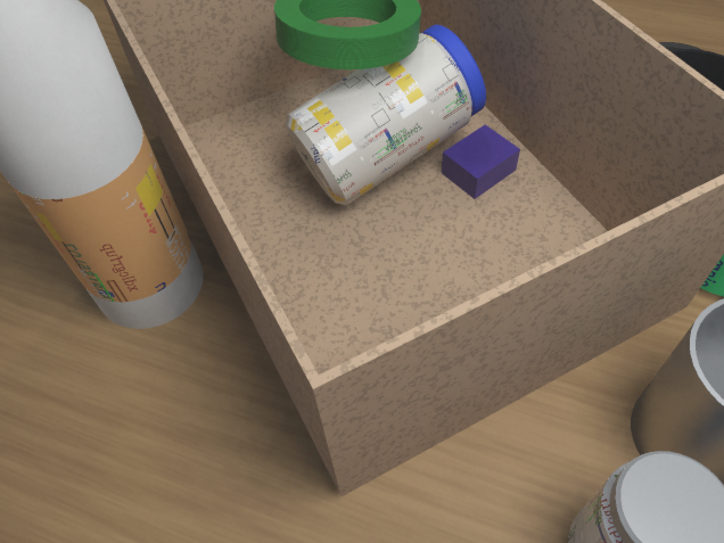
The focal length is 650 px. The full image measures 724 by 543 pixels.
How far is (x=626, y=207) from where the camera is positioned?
0.51 metres

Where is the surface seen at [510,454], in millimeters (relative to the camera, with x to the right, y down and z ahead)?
(101, 125, 441)

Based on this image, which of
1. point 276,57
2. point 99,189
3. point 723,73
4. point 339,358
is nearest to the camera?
point 99,189

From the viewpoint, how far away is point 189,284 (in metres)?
0.51

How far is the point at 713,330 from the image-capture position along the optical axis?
40.2cm

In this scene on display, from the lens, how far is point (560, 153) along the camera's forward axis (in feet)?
1.82

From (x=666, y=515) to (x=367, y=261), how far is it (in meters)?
0.29

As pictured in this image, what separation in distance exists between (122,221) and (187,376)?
13.3cm

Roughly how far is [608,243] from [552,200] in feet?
0.79

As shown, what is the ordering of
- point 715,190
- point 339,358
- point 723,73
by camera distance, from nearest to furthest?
1. point 715,190
2. point 339,358
3. point 723,73

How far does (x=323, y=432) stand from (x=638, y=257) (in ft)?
0.66

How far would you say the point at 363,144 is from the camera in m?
0.51

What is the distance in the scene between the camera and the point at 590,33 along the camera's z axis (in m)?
0.46

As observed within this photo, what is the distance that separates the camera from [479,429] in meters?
0.45

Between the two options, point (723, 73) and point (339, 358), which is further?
point (723, 73)

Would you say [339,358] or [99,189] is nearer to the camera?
[99,189]

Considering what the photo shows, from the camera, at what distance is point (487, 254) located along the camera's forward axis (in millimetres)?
534

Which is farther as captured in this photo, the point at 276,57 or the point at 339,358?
the point at 276,57

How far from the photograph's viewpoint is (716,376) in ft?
1.47

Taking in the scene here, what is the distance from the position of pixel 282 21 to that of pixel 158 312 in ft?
0.79

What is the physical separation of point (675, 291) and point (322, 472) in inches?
10.88

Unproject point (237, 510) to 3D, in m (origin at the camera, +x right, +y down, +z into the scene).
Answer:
(-0.083, 0.158, 0.428)

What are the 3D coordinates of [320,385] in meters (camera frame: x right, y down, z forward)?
(-0.019, 0.051, 0.292)
